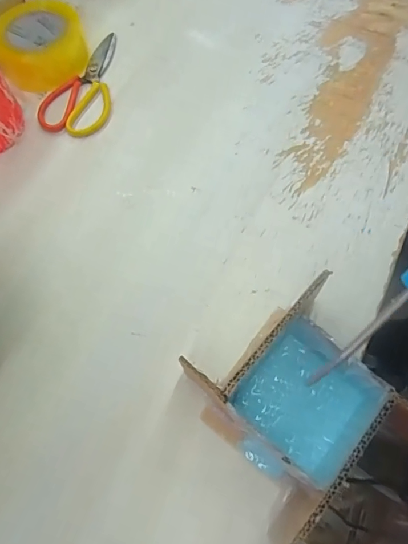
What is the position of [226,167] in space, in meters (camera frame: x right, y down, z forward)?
(0.030, -0.137, 0.541)

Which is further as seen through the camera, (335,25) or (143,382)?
(335,25)

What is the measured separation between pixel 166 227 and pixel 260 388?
8.81 inches

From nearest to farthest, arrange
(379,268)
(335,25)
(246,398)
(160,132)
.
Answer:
(246,398)
(379,268)
(160,132)
(335,25)

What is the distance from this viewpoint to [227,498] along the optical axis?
1.392ft

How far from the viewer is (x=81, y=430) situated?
0.462 metres

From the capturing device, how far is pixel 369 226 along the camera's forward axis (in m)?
0.501

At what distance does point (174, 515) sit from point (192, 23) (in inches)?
26.28

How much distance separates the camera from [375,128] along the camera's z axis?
1.818ft

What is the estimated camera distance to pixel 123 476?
1.448 ft

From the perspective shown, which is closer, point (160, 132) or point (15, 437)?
point (15, 437)

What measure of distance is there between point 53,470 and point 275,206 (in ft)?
1.221

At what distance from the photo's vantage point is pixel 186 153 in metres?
0.550

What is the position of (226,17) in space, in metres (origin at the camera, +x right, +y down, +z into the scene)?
(0.036, -0.411, 0.647)

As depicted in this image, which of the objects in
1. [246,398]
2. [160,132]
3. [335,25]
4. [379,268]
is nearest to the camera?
[246,398]

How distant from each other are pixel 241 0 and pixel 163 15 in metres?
0.140

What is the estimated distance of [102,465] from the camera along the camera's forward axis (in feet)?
1.465

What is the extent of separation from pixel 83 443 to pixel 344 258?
1.140 ft

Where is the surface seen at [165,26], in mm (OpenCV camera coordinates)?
(-62, -395, 644)

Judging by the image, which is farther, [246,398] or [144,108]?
[144,108]

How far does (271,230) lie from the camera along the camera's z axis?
50.7 cm

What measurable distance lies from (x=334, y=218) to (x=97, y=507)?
0.394 meters

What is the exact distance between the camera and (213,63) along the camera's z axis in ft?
2.020
